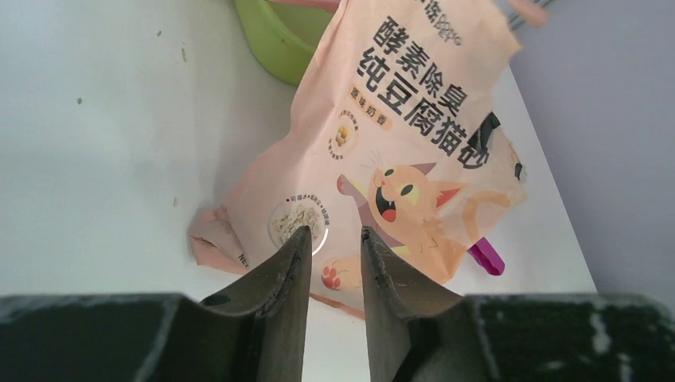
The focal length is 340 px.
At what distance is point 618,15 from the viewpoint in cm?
72.2

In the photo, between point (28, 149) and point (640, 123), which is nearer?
point (28, 149)

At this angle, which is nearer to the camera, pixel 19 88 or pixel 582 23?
pixel 19 88

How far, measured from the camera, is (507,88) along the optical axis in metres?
0.787

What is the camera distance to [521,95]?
83.0cm

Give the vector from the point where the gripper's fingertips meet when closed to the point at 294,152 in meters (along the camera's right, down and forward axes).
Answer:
(-0.030, -0.046, 0.094)

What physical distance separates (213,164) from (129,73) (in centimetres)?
10.6

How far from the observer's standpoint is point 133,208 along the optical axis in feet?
0.860

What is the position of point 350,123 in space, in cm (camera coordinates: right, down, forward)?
(0.9, -5.2, 26.0)

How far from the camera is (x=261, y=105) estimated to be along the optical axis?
1.206 feet

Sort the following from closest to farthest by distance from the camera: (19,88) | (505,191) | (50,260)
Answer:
(50,260) < (19,88) < (505,191)

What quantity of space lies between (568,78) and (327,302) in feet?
2.656

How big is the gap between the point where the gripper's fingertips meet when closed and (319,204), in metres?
0.112

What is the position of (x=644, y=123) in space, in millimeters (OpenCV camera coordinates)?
(613, -139, 681)

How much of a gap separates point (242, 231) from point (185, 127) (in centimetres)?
11.5

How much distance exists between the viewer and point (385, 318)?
0.068m

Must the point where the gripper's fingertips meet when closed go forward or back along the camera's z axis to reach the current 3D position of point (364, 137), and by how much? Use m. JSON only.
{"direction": "forward", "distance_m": 0.122}

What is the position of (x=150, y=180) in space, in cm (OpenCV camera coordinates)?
(-15.4, -1.0, 27.6)

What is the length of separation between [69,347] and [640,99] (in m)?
0.935

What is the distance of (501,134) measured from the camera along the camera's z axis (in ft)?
1.021

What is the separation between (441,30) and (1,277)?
0.344 metres

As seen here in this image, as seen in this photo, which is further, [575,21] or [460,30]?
[575,21]

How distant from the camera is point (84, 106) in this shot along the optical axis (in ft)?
0.878

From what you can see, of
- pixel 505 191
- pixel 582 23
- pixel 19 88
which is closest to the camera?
pixel 19 88

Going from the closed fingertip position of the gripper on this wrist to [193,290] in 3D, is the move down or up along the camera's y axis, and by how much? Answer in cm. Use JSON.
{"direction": "down", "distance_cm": 5.9}

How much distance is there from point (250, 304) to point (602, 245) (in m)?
0.887

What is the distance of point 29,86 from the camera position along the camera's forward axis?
25.2 cm
